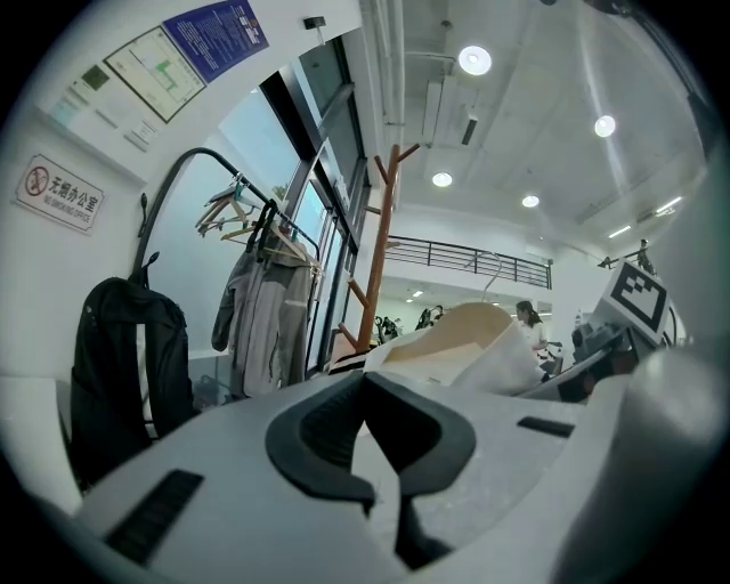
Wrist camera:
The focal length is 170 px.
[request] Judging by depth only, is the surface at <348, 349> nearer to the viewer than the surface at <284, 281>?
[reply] no
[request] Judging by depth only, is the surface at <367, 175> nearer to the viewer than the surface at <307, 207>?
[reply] no
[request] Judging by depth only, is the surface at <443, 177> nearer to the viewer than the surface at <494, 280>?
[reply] yes
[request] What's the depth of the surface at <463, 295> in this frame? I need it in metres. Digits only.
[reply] 4.92
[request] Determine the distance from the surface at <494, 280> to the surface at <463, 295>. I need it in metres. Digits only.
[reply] 1.10
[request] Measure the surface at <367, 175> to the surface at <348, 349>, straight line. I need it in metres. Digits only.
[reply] 4.07
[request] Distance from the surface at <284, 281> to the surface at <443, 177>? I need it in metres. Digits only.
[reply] 5.03
